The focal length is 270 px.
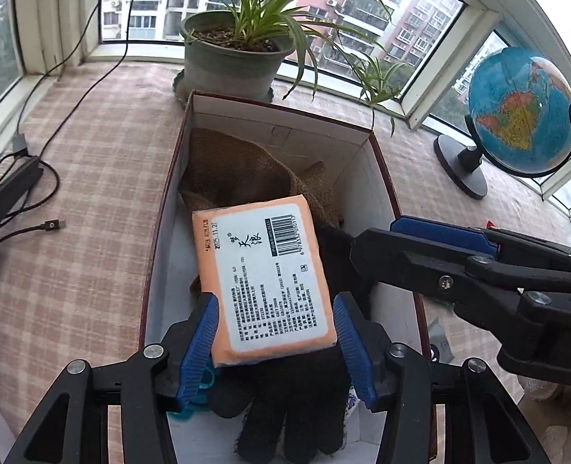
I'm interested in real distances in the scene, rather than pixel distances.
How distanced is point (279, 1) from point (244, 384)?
0.384 meters

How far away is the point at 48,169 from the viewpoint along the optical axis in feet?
0.748

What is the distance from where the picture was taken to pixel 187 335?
0.283ft

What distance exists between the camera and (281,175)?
0.221 m

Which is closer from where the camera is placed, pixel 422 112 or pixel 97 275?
pixel 97 275

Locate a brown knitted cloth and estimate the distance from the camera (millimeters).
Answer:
[246,171], 234 millimeters

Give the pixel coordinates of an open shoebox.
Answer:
(384, 180)

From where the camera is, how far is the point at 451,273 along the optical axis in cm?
7.1

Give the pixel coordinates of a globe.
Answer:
(520,109)

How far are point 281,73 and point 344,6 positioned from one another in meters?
0.171

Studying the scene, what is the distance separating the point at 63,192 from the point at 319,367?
306 mm

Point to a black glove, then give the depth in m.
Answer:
[294, 412], 0.168 m

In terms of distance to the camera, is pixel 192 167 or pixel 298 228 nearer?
pixel 298 228

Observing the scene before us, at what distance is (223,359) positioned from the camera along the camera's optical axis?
0.158 meters

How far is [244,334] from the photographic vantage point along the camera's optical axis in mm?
163

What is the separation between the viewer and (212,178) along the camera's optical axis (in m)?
0.243

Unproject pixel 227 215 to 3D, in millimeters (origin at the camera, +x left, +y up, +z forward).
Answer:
(39, 11, 184)

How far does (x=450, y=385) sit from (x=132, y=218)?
27.7cm

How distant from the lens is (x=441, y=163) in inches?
19.51

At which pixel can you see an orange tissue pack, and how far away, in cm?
(265, 276), 17.7 cm

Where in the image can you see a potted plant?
(233,60)

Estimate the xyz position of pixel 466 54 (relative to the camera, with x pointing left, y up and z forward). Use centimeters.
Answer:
(-33.7, 32.3, 34.4)

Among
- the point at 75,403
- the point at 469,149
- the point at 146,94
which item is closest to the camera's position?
the point at 75,403
